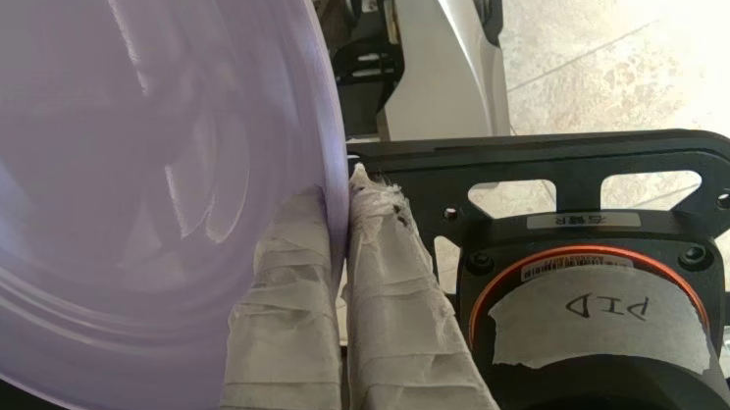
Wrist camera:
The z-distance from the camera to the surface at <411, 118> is 94 cm.
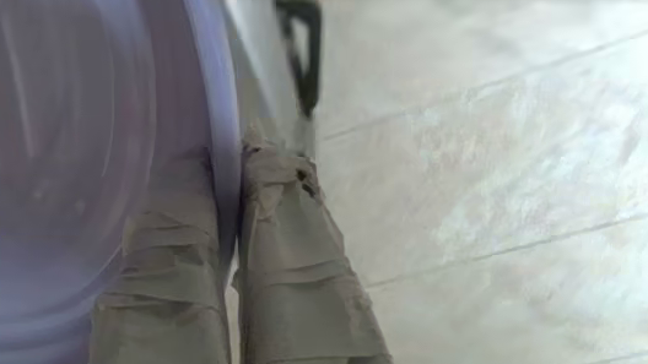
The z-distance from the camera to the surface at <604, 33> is 115 cm.
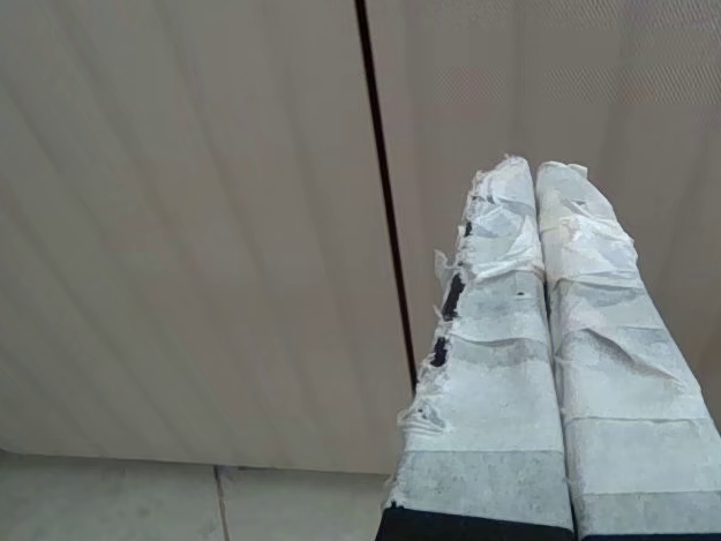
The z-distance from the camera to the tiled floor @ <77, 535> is 75 cm.
